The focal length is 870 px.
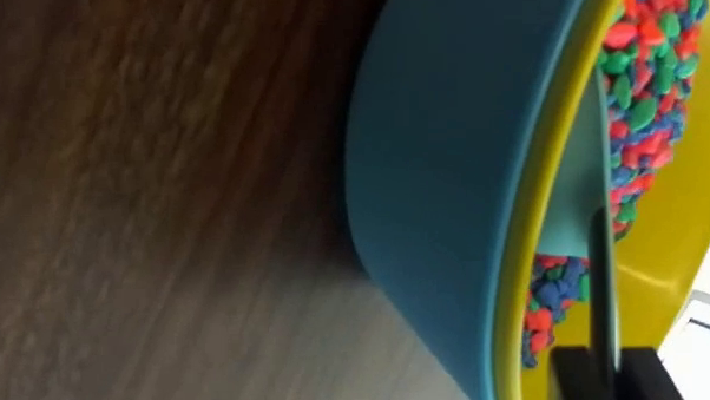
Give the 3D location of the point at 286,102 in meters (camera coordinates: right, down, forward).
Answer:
(-0.016, -0.023, 0.212)

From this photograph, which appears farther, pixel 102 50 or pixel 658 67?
pixel 658 67

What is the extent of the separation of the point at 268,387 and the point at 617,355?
0.111 meters

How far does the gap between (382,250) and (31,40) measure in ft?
0.329

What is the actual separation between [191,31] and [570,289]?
151 mm

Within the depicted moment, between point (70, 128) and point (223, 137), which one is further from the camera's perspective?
point (223, 137)

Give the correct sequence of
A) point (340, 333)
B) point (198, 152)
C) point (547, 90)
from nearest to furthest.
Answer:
point (547, 90) < point (198, 152) < point (340, 333)

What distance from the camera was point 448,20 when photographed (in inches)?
7.74

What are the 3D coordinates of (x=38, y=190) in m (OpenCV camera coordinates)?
(-0.057, -0.001, 0.166)

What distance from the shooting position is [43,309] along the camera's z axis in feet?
0.577

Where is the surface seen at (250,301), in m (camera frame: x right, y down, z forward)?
(-0.027, 0.027, 0.227)

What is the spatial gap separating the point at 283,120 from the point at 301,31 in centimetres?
2.1

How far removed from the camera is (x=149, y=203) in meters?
0.189

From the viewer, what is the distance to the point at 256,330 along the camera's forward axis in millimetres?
235

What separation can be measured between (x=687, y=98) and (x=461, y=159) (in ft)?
0.531

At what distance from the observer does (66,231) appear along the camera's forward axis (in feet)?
0.570

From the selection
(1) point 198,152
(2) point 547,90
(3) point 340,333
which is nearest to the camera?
(2) point 547,90

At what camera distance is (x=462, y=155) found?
184mm

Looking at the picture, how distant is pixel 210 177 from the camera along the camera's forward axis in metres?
0.201

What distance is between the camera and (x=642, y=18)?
254mm

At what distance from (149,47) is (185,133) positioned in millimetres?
21

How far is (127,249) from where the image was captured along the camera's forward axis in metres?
0.188
